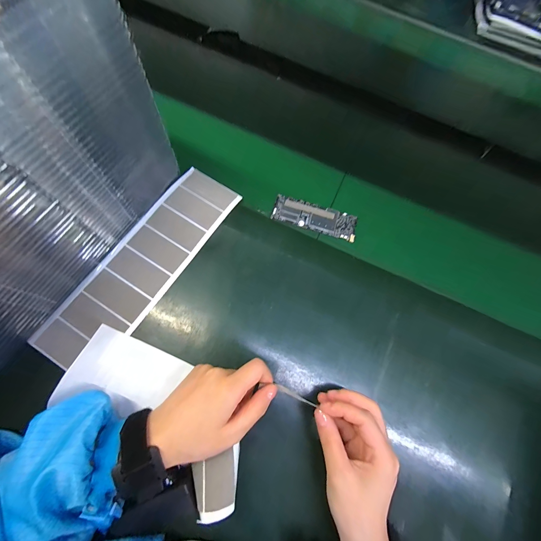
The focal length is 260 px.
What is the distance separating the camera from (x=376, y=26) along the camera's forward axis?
758 millimetres

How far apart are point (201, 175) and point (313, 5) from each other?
2.450 ft

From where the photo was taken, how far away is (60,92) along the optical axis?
7.82 inches

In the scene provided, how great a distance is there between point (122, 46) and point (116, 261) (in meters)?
0.225

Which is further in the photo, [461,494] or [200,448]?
[461,494]

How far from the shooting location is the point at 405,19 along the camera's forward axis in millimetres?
725

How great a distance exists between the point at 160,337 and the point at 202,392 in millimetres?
104

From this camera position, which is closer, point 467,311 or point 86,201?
point 86,201

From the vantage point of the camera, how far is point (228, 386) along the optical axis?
237 mm

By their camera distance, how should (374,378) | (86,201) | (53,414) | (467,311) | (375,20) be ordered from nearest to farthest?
1. (53,414)
2. (86,201)
3. (374,378)
4. (467,311)
5. (375,20)

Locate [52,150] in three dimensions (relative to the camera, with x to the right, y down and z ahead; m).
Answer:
(-0.176, -0.097, 0.214)

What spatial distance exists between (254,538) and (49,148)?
411mm

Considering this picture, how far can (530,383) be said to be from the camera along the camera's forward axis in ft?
1.101

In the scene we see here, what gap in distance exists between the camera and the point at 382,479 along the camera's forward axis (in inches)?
8.90

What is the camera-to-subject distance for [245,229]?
362 mm

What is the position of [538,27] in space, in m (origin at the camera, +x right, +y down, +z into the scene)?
(0.598, -0.542, 0.591)

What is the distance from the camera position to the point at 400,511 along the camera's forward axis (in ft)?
0.896

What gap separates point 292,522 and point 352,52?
112.6 cm

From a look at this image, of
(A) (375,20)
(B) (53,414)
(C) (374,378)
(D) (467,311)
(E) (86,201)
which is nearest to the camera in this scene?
(B) (53,414)

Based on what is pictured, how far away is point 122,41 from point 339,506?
0.431 meters

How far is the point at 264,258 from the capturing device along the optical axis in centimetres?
35.0

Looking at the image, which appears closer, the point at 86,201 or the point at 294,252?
the point at 86,201

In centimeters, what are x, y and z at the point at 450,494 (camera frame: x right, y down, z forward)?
(19.2, 23.8, 28.2)
